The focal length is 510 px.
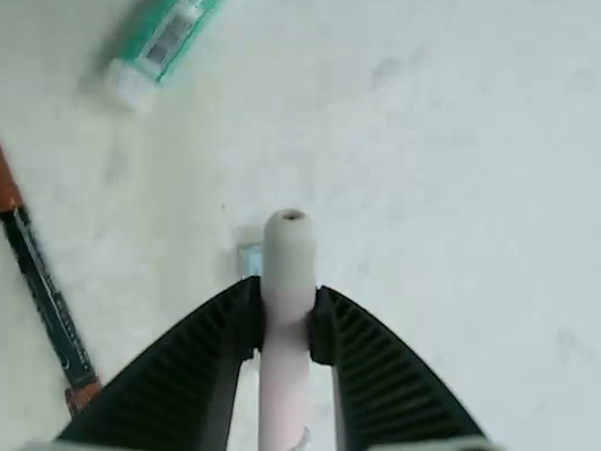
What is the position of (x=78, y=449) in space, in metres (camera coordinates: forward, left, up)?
(0.078, 0.034, -0.034)

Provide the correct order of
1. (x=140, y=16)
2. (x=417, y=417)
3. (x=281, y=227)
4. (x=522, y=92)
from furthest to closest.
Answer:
1. (x=522, y=92)
2. (x=140, y=16)
3. (x=281, y=227)
4. (x=417, y=417)

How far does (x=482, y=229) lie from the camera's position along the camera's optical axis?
274 millimetres

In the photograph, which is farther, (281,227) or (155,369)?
(281,227)

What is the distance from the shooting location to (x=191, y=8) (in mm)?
213

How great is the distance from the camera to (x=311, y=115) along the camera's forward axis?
23.8 cm

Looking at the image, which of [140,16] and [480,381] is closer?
[140,16]

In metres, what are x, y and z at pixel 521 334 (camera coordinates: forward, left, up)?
(0.288, -0.125, -0.062)

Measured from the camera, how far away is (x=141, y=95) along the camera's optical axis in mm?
214

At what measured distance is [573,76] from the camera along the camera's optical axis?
28.3cm

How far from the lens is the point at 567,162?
288mm

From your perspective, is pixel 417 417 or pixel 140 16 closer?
pixel 417 417

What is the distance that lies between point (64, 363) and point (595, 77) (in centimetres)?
30.7

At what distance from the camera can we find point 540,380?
0.295 meters

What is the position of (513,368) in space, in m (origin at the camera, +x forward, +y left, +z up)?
(0.288, -0.121, -0.082)

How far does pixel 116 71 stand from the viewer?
0.210 metres

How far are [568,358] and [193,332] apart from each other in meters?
0.268

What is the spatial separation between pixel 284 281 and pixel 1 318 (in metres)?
0.142

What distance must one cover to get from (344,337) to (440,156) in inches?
6.65

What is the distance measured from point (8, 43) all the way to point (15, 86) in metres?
0.016

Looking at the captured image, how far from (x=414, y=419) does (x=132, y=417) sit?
5.0 centimetres

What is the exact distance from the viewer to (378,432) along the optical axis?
3.47 inches

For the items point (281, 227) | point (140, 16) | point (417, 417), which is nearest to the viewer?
point (417, 417)
